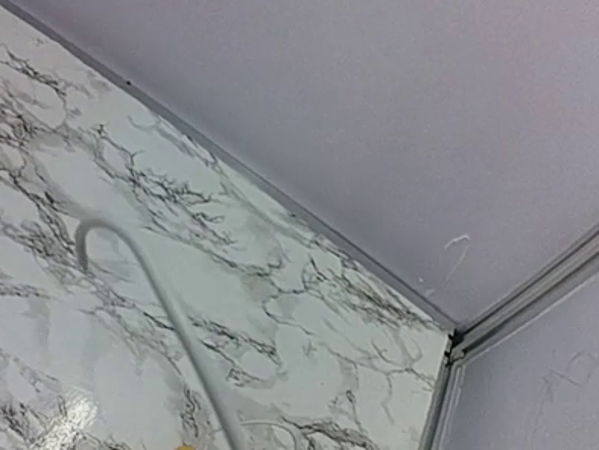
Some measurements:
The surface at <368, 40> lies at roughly 0.496 meters from the camera.
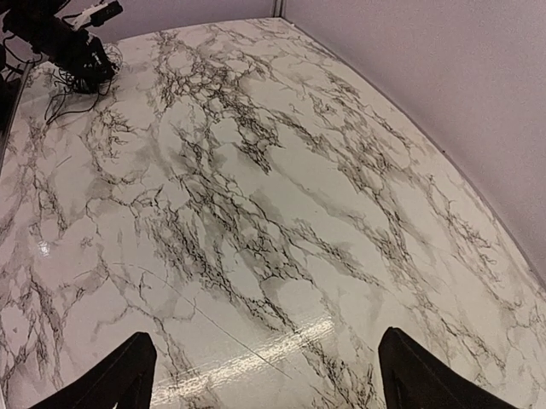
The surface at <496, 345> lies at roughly 0.258 meters from the camera.
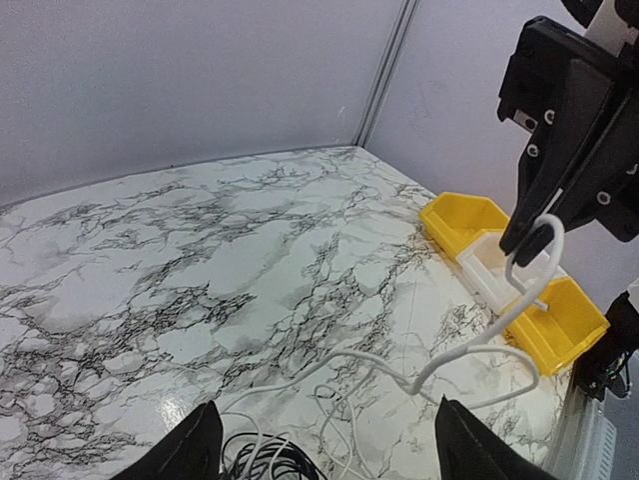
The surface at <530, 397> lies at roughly 0.357 meters from the camera.
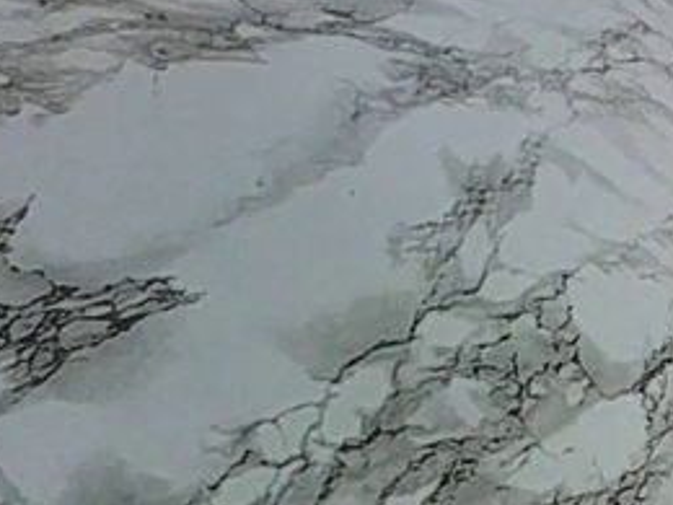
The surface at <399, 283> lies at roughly 0.286 meters from the camera.
